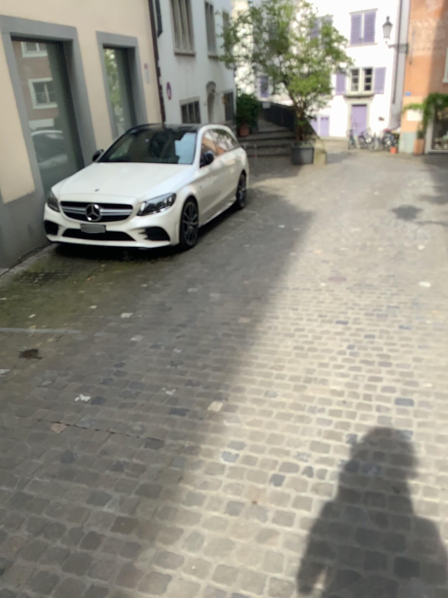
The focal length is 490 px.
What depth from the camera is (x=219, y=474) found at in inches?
87.2

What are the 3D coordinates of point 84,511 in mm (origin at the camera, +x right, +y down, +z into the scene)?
(-577, 908, 2041)

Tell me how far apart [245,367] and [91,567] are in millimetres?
1598

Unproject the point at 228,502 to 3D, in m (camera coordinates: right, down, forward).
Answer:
(0.02, 0.87, 2.05)

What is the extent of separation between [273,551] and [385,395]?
4.11 ft

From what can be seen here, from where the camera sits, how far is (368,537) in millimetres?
1850

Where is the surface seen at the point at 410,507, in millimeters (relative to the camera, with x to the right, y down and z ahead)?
(757, 864, 1983)

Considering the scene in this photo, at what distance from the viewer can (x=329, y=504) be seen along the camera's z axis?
79.3 inches

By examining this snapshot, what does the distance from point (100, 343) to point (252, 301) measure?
1347mm

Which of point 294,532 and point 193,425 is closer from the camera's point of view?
point 294,532

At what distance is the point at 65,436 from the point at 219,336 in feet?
4.58

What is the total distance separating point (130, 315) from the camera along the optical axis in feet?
13.5

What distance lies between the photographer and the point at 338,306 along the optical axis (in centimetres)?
401

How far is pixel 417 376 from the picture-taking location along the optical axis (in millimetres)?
2924

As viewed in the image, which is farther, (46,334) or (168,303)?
(168,303)

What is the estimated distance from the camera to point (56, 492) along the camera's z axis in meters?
2.15

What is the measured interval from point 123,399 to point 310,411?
42.1 inches

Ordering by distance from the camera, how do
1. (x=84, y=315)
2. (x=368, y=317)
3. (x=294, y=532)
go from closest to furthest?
(x=294, y=532) < (x=368, y=317) < (x=84, y=315)

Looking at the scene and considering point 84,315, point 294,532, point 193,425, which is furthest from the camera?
point 84,315

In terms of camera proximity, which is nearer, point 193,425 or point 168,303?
point 193,425

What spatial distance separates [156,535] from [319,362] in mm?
1604

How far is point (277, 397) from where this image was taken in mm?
2793

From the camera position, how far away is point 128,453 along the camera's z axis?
7.85 feet
